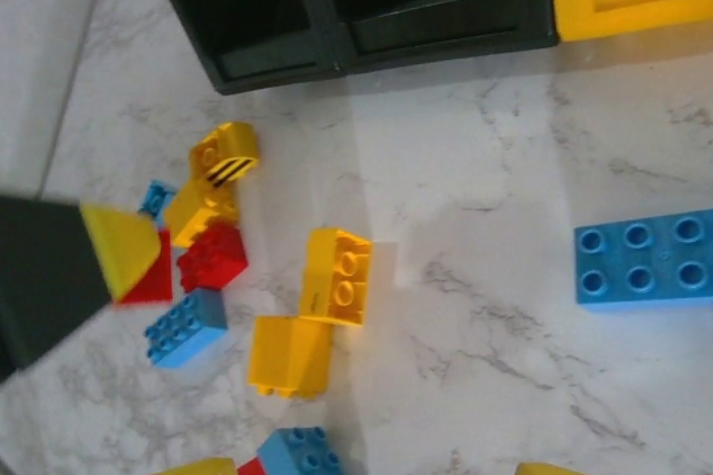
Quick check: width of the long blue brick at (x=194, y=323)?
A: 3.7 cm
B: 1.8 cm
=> A
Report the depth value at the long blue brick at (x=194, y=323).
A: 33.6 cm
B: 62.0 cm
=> A
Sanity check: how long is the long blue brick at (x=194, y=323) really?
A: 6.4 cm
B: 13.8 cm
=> A
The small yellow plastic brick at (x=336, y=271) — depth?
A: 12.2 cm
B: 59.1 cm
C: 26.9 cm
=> C
